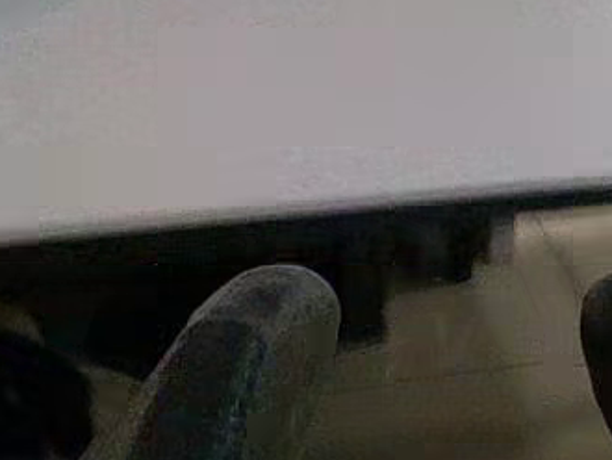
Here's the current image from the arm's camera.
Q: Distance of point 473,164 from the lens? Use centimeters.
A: Roughly 30.0 cm.
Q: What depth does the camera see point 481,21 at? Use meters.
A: Roughly 0.425 m.
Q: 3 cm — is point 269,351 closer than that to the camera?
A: No.
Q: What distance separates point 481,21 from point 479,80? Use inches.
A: Roughly 3.1 in.
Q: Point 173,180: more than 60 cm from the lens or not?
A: No.
